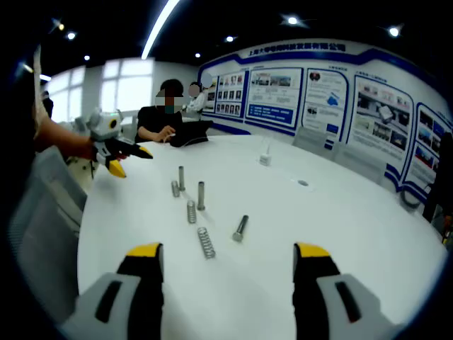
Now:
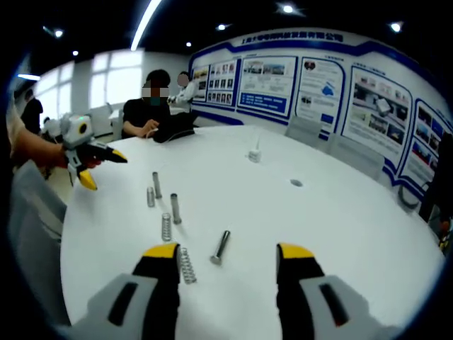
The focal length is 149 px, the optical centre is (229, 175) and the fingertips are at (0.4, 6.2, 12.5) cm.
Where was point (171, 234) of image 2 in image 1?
[196, 218]
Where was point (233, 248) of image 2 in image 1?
[251, 229]
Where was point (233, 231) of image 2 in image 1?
[251, 216]
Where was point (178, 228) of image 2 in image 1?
[202, 213]
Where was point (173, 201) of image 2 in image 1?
[200, 189]
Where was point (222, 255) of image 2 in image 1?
[243, 233]
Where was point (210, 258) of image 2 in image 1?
[232, 235]
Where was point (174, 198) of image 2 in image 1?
[201, 186]
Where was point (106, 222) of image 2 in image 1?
[131, 208]
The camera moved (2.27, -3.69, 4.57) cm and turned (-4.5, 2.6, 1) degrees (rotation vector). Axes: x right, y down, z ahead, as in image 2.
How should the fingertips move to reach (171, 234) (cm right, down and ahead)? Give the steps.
Match in image 1: (196, 218)
Lens distortion: too large to triangulate
Estimated depth ≈ 21.5 cm
Right of the camera ≈ -9.3 cm
Down from the camera ≈ 9.4 cm
Offset = (right, down, depth) − fingertips = (-9.3, 9.4, 21.5) − (0.4, 6.2, 12.5) = (-9.7, 3.2, 9.0) cm
Between the fingers? no
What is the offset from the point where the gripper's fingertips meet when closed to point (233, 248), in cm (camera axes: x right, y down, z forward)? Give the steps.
Match in image 1: (251, 229)
Lens distortion: too large to triangulate
Estimated depth ≈ 20.7 cm
Right of the camera ≈ 0.7 cm
Down from the camera ≈ 11.1 cm
Offset = (right, down, depth) − fingertips = (0.7, 11.1, 20.7) − (0.4, 6.2, 12.5) = (0.3, 4.9, 8.2) cm
Between the fingers? no
